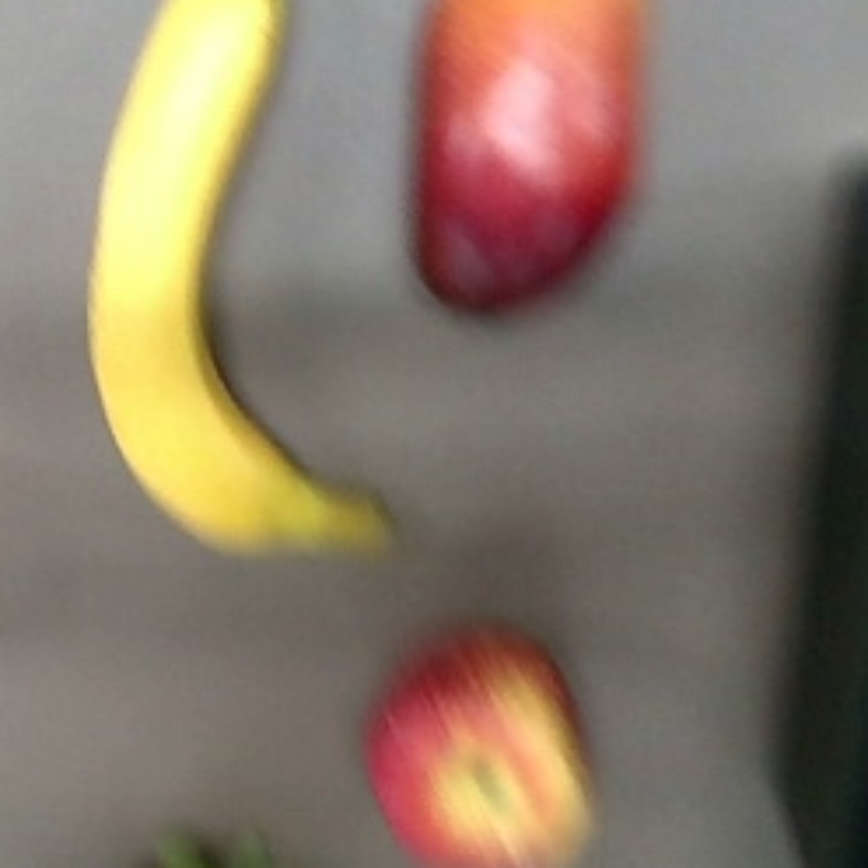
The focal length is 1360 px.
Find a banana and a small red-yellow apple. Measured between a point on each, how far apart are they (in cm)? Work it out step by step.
Banana: at (204, 460), depth ≈ 42.0 cm
Small red-yellow apple: at (477, 764), depth ≈ 40.7 cm
Gap across the image ≈ 12.3 cm
Depth gap = 42.0 - 40.7 = 1.3 cm
Total distance = √(gap across the image² + depth gap²) = √(12.3² + 1.3²) = 12.4 cm
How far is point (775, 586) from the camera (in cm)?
44.7
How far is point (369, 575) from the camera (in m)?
0.46
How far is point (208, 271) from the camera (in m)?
0.43
